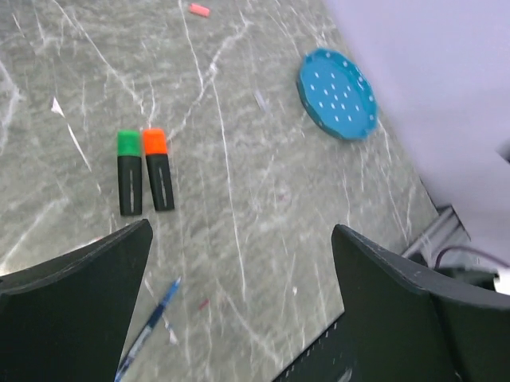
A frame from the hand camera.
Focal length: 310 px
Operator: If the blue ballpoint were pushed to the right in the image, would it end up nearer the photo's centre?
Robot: Yes
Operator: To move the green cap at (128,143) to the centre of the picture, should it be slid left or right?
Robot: Right
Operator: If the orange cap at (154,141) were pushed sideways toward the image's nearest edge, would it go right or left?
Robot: Left
